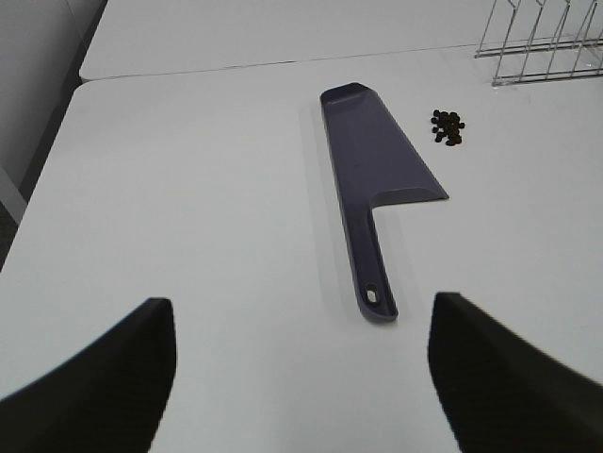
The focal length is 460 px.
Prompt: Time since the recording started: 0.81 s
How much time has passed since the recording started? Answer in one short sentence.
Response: 0.81 s have passed since the recording started.

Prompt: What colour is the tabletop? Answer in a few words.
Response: White

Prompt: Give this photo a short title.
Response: Dustpan beside a small dark pile

Prompt: Given 9.8 in, is the beans at <449, 127> nearer the camera than that?
Response: No

Prompt: Tell me the distance between the beans at <449, 127> and the rack at <546, 48>.
Response: 9.2 in

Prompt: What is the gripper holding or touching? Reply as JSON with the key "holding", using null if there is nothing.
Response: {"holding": null}

